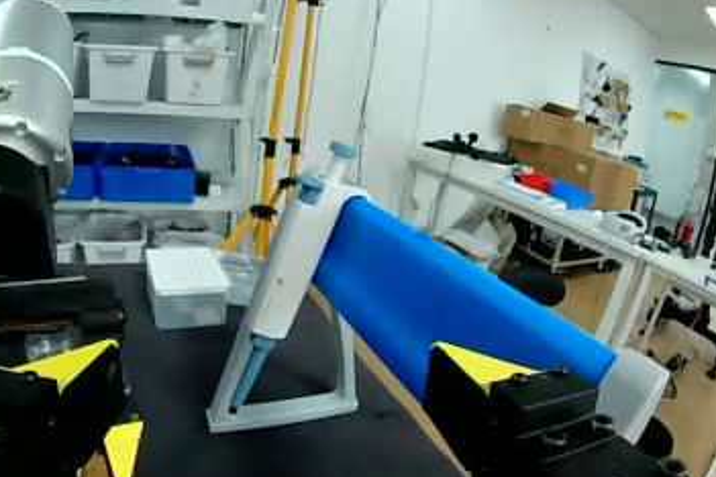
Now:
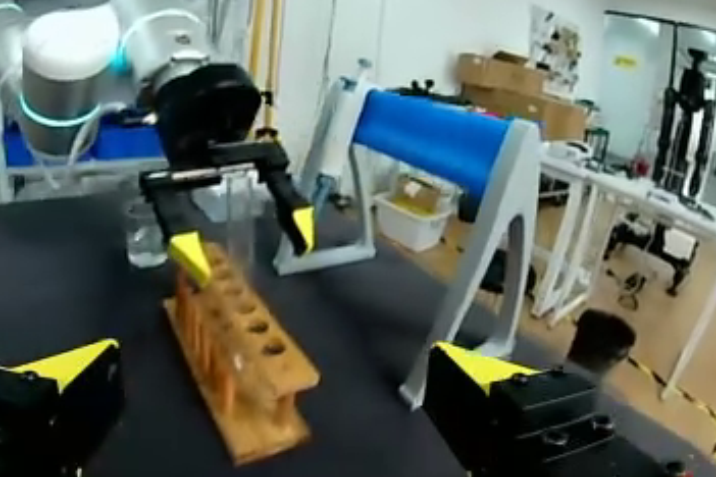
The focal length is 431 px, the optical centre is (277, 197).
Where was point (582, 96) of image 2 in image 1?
[630, 153]
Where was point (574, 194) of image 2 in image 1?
[626, 270]
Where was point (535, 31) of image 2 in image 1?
[586, 82]
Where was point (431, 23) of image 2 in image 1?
[478, 70]
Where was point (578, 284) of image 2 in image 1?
hidden
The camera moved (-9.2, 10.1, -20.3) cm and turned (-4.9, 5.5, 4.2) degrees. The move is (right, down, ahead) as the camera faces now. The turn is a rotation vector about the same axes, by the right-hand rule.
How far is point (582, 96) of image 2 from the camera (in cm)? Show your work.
Match in image 1: (630, 153)
Lens distortion: too large to triangulate
Depth by eye ≈ 437.9 cm
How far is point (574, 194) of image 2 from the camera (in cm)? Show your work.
Match in image 1: (626, 270)
Lens distortion: too large to triangulate
Depth by eye ≈ 154.3 cm
